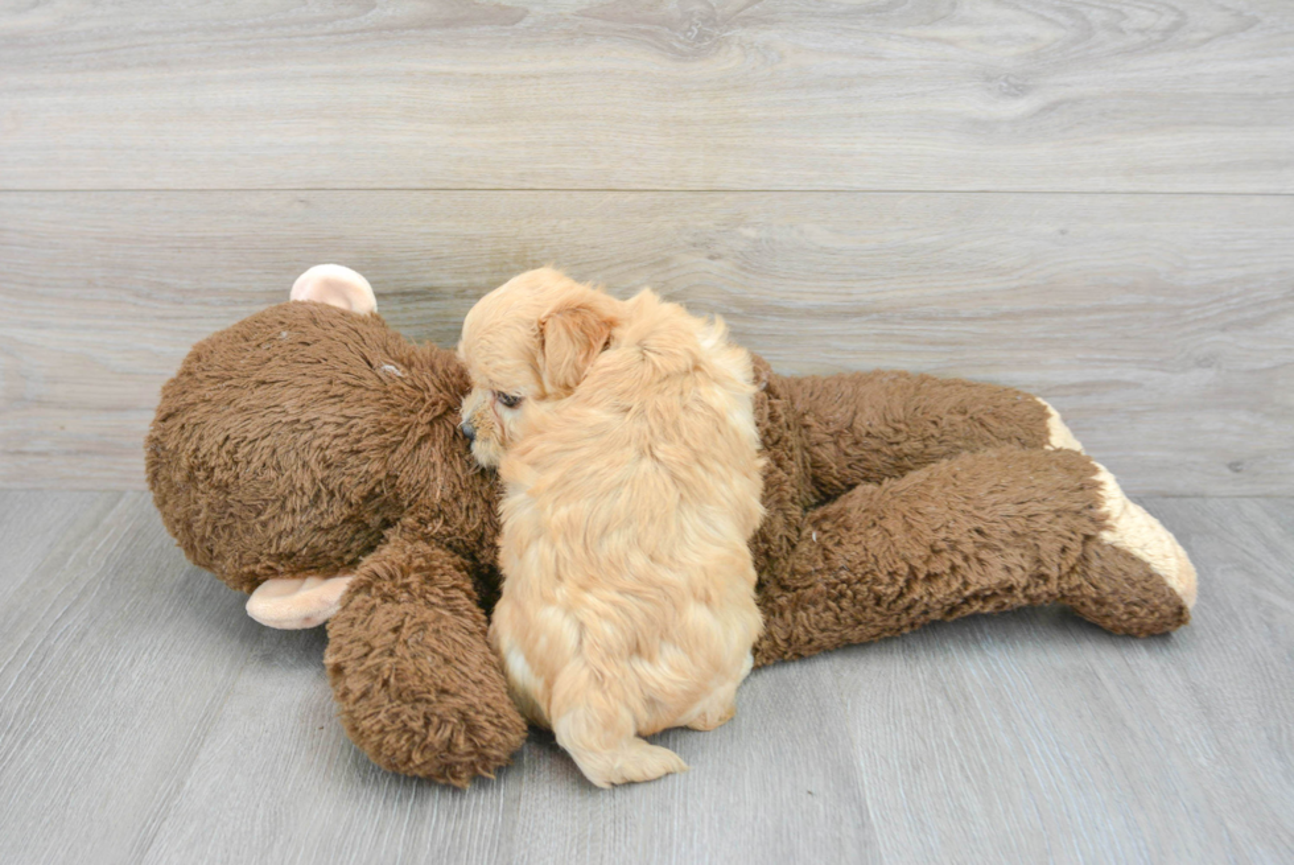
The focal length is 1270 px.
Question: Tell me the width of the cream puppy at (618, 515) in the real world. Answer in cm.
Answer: 11.1 centimetres

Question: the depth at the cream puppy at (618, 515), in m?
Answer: 0.543 metres

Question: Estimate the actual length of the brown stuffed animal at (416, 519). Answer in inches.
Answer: 19.5 inches

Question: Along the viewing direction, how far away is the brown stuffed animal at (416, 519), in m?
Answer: 0.605 metres

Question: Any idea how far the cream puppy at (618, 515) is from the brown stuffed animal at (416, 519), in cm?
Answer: 11.6 centimetres

